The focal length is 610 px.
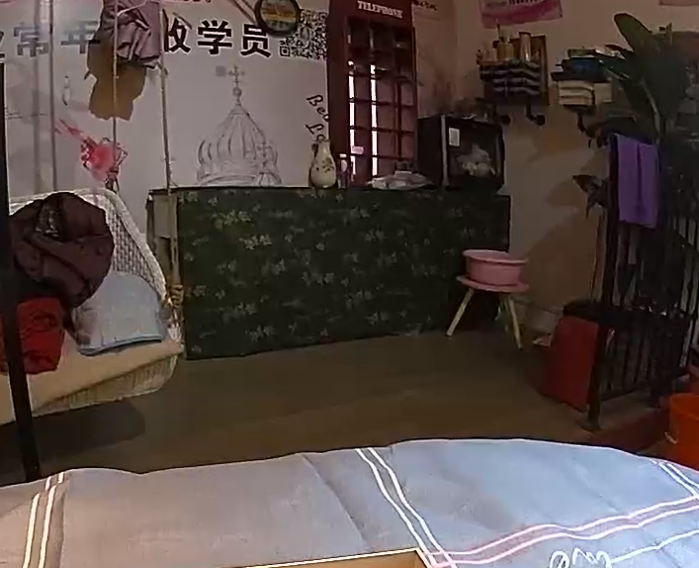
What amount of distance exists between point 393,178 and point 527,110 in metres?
0.923

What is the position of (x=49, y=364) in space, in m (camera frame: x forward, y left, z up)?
(1.367, 0.738, -0.177)

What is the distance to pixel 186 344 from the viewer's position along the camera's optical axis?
251.6 cm

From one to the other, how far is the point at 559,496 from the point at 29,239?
1597mm

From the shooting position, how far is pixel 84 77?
2500mm

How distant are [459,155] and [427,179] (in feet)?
0.765

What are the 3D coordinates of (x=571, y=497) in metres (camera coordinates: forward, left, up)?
(0.513, -0.212, -0.183)

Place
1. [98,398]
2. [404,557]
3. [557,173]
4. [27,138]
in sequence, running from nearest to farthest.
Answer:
1. [404,557]
2. [98,398]
3. [27,138]
4. [557,173]

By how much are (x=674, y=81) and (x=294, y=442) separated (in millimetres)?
2246

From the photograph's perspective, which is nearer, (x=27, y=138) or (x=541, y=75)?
(x=27, y=138)

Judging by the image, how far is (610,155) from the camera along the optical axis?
1812 millimetres

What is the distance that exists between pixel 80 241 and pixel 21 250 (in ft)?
0.736

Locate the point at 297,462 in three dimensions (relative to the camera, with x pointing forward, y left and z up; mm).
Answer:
(574, 50, -174)

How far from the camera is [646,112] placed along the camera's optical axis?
2.416 metres

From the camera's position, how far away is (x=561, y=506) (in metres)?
0.498

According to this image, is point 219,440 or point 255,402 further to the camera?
point 255,402

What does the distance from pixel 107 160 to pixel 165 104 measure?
1.297ft

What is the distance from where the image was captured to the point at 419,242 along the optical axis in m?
3.113

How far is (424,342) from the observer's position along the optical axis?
298.6cm

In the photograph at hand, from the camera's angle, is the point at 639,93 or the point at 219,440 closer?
the point at 219,440

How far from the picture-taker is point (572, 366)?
216.0 cm

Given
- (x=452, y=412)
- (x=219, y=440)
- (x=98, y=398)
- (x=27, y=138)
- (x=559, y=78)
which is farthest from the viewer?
(x=559, y=78)

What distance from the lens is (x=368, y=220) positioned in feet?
9.634
